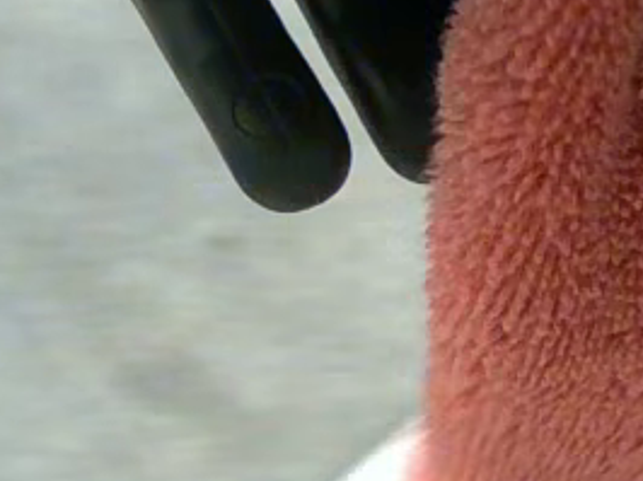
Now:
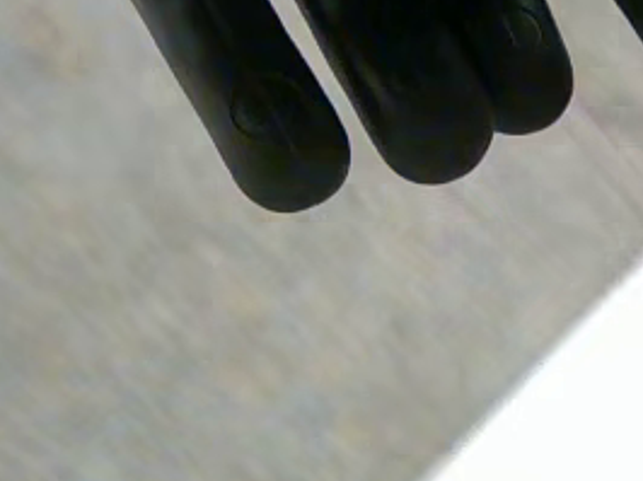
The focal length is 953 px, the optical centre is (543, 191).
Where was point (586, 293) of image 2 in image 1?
out of view
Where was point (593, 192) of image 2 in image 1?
out of view
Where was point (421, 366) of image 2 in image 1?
out of view
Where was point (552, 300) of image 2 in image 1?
out of view
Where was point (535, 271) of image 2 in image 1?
out of view
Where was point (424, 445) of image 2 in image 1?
out of view
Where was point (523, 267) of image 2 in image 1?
out of view
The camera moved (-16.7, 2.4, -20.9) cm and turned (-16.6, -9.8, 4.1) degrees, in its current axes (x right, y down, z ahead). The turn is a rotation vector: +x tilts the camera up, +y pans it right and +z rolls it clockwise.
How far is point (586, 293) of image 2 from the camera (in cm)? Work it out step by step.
Same point in image 1: out of view, so can't triangulate
Depth ≈ 75.2 cm
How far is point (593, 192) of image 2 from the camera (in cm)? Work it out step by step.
Same point in image 1: out of view, so can't triangulate
Depth ≈ 75.2 cm
